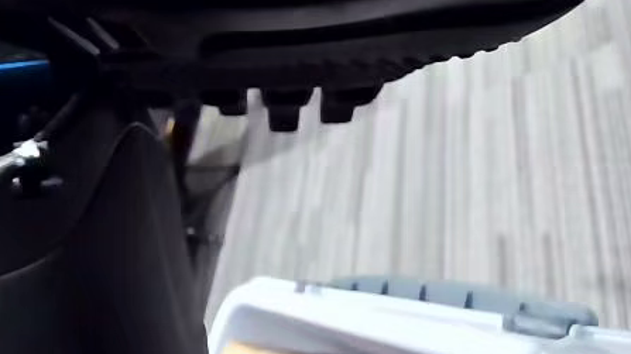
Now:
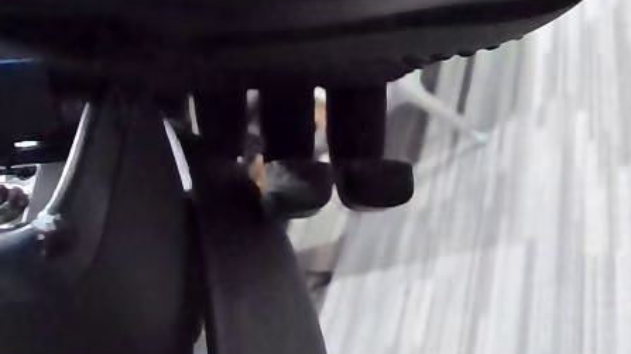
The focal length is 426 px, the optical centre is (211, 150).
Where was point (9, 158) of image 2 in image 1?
moved
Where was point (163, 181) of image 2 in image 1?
moved
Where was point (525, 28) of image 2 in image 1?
on the gripper
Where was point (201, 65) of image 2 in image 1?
on the gripper
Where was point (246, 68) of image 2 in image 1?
on the gripper
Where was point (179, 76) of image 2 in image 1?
on the gripper
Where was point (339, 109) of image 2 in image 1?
on the gripper
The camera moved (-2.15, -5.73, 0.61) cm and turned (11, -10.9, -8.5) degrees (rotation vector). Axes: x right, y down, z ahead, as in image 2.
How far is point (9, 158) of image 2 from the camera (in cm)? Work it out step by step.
Match in image 1: it moved, so can't triangulate
Depth by eye ~ 6.2 cm
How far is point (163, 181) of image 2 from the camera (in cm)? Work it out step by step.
Match in image 1: it moved, so can't triangulate
Depth by eye ~ 7.2 cm
